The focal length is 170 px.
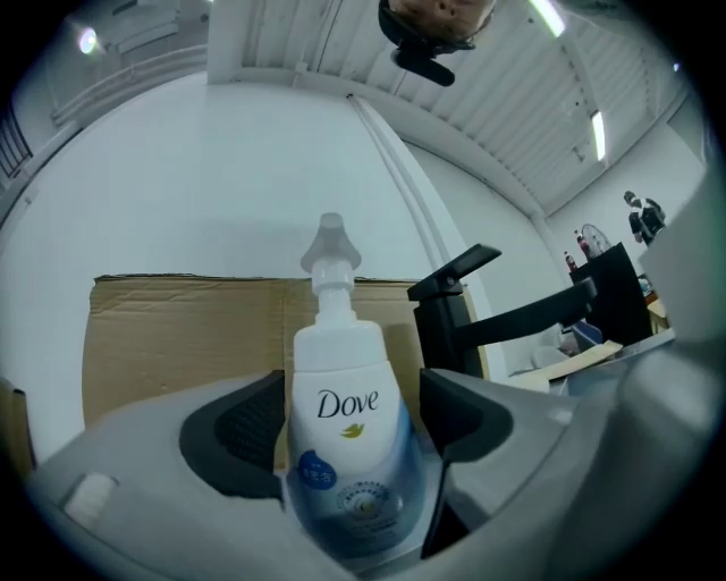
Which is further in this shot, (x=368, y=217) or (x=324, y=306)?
(x=368, y=217)

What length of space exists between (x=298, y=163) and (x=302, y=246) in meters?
0.256

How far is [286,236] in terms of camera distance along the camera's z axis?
0.825ft

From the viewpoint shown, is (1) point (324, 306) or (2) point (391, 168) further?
(2) point (391, 168)

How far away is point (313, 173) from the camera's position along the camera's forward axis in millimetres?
344

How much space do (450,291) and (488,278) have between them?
883 millimetres

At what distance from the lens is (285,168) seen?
32.0cm

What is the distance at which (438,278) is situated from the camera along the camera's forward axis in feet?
0.503

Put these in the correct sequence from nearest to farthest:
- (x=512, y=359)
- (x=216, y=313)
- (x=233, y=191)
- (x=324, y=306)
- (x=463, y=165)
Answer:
(x=324, y=306) < (x=216, y=313) < (x=233, y=191) < (x=512, y=359) < (x=463, y=165)

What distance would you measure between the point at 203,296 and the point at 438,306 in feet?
0.798

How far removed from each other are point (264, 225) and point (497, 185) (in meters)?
2.962

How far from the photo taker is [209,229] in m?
0.207

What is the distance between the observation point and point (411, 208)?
0.402 meters

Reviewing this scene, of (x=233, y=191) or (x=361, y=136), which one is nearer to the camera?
(x=233, y=191)

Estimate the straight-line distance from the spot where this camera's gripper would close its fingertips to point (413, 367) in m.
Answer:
0.112

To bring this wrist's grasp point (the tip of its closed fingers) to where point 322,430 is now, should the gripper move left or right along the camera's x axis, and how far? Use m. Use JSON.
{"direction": "left", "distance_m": 0.023}

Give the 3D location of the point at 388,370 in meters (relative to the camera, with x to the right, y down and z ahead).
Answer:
(0.013, 0.039, 0.076)

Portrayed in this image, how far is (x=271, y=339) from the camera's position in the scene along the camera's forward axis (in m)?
0.158

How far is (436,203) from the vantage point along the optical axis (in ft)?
1.375

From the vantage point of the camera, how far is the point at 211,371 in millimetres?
124

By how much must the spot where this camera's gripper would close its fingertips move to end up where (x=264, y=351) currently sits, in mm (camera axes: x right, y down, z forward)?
(-103, 8, 42)

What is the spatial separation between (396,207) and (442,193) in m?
0.892

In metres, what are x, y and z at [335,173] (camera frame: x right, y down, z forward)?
(-0.063, -0.285, 0.370)

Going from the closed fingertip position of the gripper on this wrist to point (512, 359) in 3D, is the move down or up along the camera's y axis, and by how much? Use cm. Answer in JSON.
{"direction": "down", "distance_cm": 28.9}

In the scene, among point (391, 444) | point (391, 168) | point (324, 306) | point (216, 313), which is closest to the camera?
point (391, 444)

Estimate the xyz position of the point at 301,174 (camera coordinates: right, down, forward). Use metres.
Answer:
(-0.133, -0.256, 0.328)

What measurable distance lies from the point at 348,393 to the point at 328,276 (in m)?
0.064
